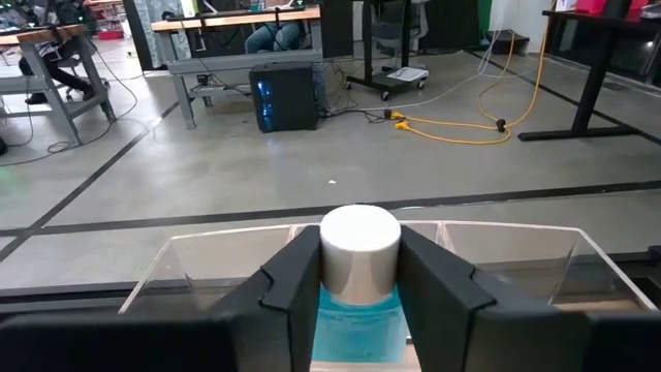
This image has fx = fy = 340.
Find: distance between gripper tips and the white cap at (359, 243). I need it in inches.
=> 0.8 in
